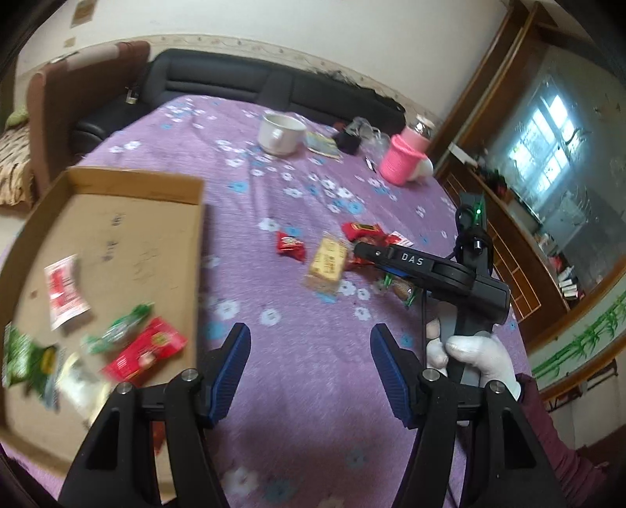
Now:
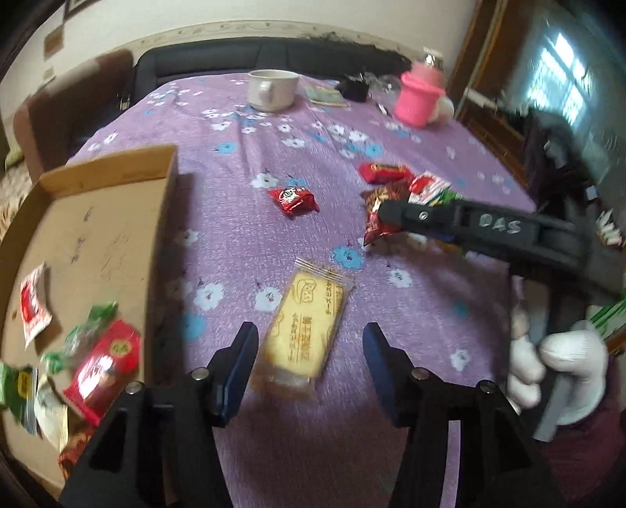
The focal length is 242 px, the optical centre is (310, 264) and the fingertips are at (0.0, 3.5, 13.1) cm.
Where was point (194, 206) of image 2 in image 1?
[213, 236]
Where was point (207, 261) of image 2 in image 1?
[226, 283]
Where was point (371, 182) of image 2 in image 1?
[350, 239]
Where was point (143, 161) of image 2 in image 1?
[173, 186]
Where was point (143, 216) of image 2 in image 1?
[172, 235]
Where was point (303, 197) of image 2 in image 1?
[298, 245]
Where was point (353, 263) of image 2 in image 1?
[329, 299]
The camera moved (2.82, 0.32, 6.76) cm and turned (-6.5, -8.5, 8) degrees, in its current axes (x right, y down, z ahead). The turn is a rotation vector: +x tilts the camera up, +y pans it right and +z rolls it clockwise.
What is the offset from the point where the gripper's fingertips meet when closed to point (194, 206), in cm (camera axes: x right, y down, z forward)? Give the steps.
In image 1: (213, 236)
Lens distortion: too large to triangulate
Estimated depth ≈ 18.9 cm
Right of the camera ≈ -10.1 cm
Down from the camera ≈ -5.0 cm
From the fingertips = (right, down, depth) - fingertips = (-10.1, -5.0, 18.9) - (0.0, 3.5, 13.1) = (-10.1, -8.5, 5.8) cm
Between the fingers? no
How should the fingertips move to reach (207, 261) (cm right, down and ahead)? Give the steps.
In image 1: (226, 283)
Lens distortion: small
Corrected for the turn = (226, 283) rotated by (6.5, 8.5, -8) degrees = (266, 264)
Parallax in x = 266 - 207 = 59 px
Pixels from centre = 266 - 310 = -44 px
Depth = (focal length * move right - pixels from centre * move ahead) / parallax = (242 * 2.82 - (-44) * 6.76) / 59 = (682.44 - (-297.44)) / 59 = 979.88 / 59 = 16.6 cm
Right of the camera ≈ -7.5 cm
Down from the camera ≈ -0.2 cm
From the fingertips = (right, down, depth) - fingertips = (-7.5, -0.2, 16.6) - (0.0, 3.5, 13.1) = (-7.5, -3.7, 3.5) cm
Between the fingers? no
